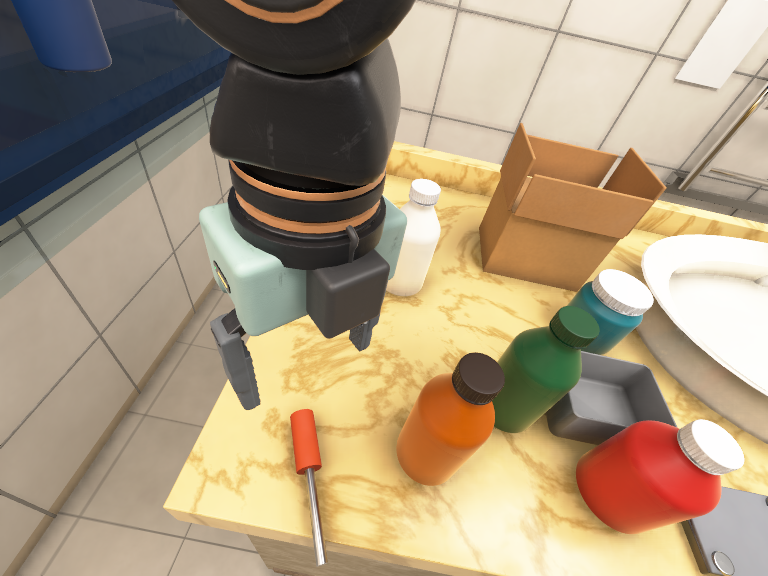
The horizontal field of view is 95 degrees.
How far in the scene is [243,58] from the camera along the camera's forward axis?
0.093 m

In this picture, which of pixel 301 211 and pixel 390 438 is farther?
pixel 390 438

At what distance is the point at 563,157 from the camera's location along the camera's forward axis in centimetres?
62.4

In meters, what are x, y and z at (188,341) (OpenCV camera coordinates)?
(-0.788, 0.216, 1.424)

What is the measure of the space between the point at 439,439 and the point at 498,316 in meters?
0.318

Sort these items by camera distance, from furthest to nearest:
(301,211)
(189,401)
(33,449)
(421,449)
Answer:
(189,401) → (33,449) → (421,449) → (301,211)

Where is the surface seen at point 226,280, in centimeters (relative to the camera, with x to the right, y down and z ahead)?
(-6.8, -0.3, 15.2)

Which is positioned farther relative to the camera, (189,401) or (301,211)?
(189,401)

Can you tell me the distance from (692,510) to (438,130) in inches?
63.09

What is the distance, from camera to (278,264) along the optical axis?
5.58 inches

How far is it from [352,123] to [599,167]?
676 mm

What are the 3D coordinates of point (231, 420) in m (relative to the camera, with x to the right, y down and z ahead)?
(-0.171, 0.149, 0.397)

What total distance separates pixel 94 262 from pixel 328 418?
0.897 metres

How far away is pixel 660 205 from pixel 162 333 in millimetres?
1583

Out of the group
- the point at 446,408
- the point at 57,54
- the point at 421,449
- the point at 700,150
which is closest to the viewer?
the point at 446,408

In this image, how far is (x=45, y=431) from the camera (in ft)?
2.931

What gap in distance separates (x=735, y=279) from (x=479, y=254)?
0.564 m

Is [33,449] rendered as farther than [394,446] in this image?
Yes

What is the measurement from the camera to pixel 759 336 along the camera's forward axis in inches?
24.76

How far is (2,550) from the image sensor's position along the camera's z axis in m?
0.845

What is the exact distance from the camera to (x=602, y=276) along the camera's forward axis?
511 millimetres

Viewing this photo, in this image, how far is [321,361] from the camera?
0.467 metres

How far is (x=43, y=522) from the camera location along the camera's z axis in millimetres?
949
